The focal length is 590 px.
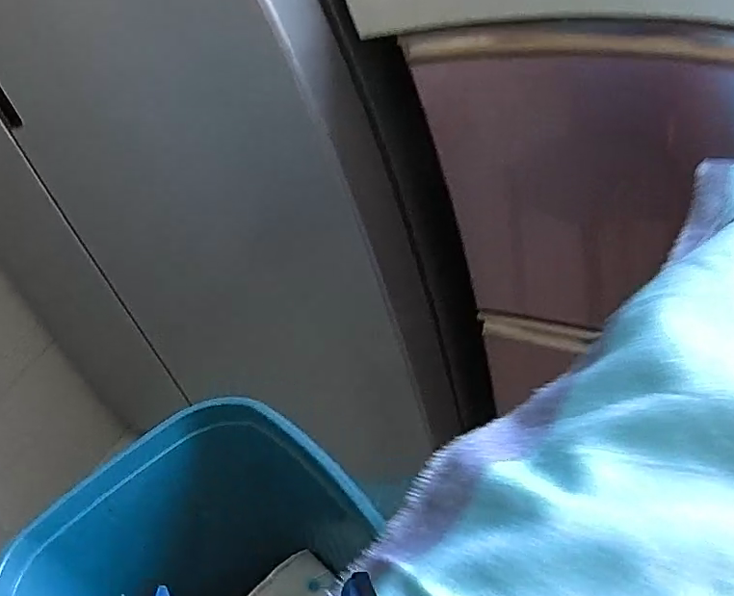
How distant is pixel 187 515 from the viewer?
317mm

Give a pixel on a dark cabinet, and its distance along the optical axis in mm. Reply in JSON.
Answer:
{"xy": [584, 168], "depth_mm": 510}

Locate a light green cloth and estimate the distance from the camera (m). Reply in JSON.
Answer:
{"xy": [729, 507], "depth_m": 0.130}

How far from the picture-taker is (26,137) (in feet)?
2.42

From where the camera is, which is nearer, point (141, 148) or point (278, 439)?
point (278, 439)

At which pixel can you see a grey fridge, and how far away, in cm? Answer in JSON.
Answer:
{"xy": [75, 121], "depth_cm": 66.4}

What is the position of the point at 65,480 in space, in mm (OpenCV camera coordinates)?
(-765, 445, 1306)

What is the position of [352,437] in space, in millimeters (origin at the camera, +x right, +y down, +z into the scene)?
(-21, 203, 843)

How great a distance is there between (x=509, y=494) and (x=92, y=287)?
961 mm

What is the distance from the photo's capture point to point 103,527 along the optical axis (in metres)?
0.29

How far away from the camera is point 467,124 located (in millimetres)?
546

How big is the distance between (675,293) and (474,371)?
1.937 feet

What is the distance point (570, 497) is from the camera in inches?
5.76

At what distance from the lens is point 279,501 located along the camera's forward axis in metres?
0.32

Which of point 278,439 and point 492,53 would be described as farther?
point 492,53

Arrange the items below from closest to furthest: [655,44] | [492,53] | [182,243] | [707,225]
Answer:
[707,225]
[655,44]
[492,53]
[182,243]

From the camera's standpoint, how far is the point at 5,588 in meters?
0.24

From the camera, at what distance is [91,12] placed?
524 millimetres

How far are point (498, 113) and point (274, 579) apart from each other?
0.43m

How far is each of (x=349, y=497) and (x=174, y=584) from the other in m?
0.17
